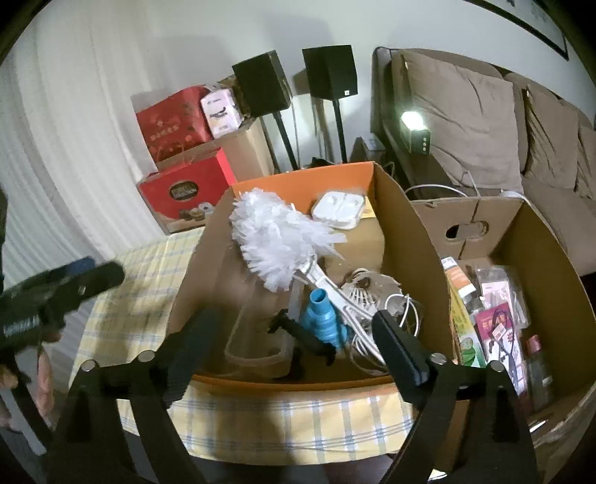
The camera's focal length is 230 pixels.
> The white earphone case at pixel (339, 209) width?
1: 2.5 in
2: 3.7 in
1
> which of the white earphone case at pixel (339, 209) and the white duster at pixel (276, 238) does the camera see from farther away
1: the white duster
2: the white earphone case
2
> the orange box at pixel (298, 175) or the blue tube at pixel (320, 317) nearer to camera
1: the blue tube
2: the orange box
1
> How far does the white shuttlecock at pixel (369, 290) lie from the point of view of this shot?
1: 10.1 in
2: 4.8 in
1
